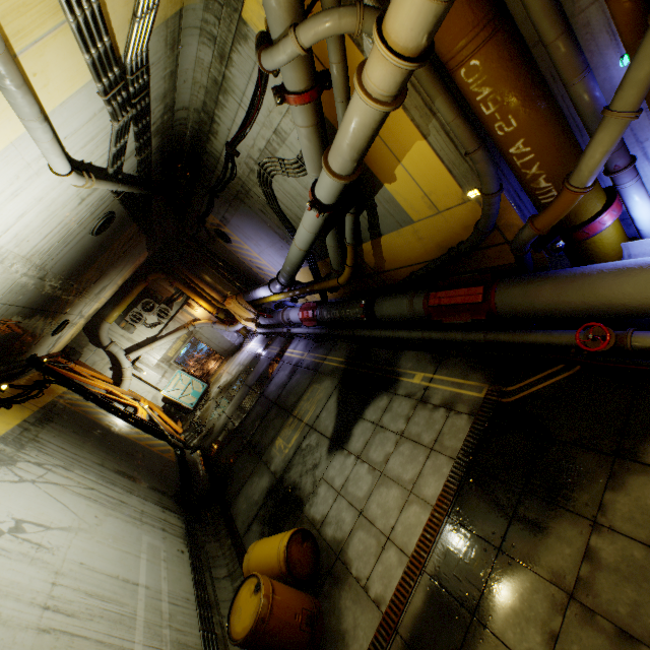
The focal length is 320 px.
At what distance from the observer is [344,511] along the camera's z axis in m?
5.90

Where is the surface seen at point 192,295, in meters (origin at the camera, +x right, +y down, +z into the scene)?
(-7.80, -1.76, 19.12)

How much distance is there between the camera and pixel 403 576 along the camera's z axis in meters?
4.42

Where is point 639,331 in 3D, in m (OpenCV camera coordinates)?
(3.79, 0.08, 3.92)

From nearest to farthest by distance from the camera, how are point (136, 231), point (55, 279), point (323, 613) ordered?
point (323, 613) < point (55, 279) < point (136, 231)

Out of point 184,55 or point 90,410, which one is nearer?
point 184,55

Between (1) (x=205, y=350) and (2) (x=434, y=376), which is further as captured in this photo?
(1) (x=205, y=350)

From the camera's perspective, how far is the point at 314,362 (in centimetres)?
1086

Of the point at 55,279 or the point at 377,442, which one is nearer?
the point at 377,442

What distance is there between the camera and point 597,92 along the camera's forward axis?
3.61 m

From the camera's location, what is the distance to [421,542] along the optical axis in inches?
178

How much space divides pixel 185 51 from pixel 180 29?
1.85ft

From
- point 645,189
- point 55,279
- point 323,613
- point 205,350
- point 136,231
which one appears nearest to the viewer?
point 645,189

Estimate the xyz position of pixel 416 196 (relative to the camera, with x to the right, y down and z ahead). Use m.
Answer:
(1.73, -2.42, 6.11)

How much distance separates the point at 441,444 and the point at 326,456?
2.89m

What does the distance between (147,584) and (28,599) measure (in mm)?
1895

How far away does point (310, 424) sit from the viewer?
339 inches

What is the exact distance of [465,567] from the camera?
397 centimetres

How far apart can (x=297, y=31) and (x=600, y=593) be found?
6.78 metres

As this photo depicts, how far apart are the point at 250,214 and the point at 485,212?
7653 millimetres

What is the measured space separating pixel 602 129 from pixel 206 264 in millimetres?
17980

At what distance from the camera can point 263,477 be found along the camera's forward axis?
28.4 feet

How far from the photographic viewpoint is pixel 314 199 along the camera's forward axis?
580 cm
